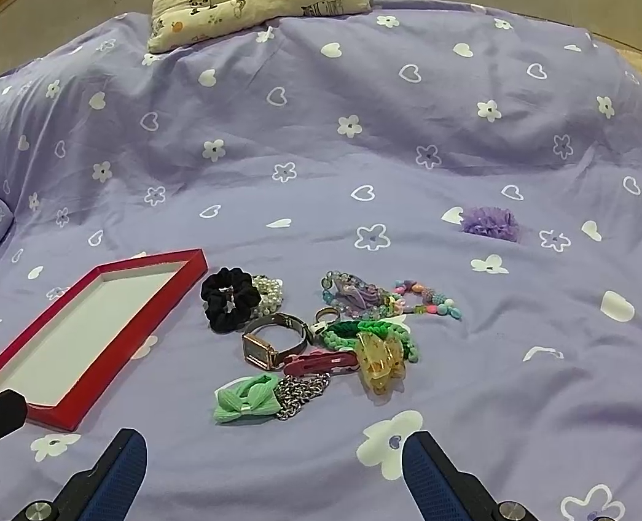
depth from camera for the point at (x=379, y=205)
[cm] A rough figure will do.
About 55 centimetres.

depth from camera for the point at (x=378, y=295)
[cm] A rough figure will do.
About 35 centimetres.

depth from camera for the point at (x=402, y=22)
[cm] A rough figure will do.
About 62 centimetres.

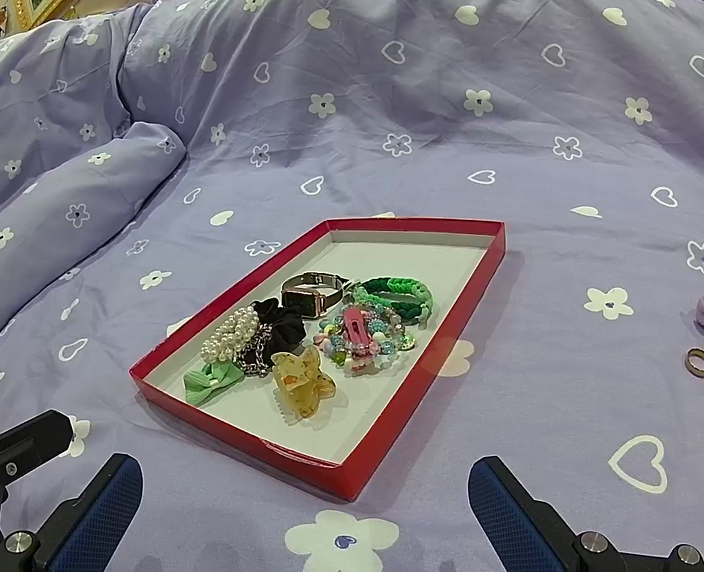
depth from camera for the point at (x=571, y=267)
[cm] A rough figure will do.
About 31 centimetres.

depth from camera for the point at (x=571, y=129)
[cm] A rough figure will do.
About 47 centimetres.

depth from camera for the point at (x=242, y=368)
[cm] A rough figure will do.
About 28 centimetres.

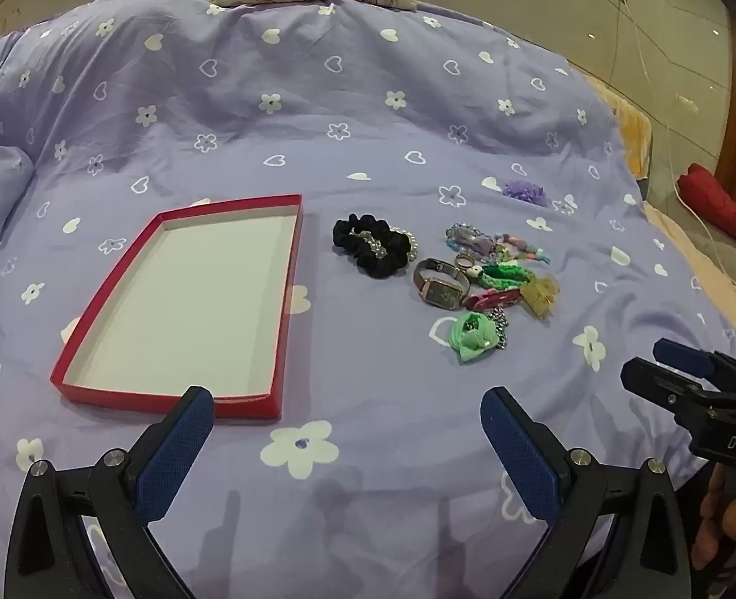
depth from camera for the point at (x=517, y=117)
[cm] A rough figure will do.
About 56 centimetres.

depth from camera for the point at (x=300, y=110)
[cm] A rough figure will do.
About 51 centimetres.

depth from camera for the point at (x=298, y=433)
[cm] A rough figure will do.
About 17 centimetres.

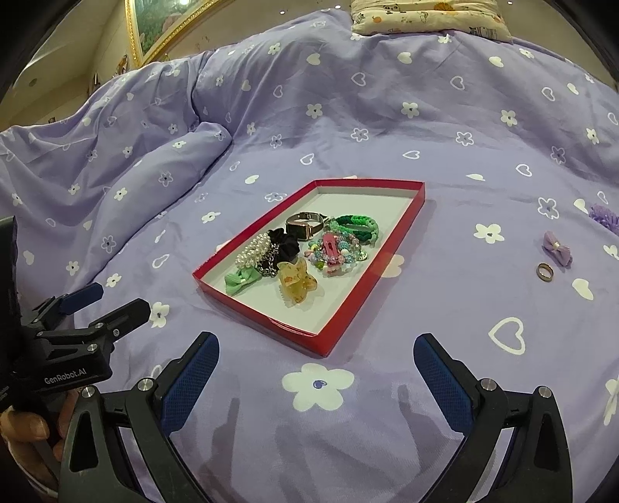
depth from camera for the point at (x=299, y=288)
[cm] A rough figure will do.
About 23 centimetres.

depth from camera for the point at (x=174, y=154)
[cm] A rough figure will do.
About 57 centimetres.

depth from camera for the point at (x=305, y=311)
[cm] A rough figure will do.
About 22 centimetres.

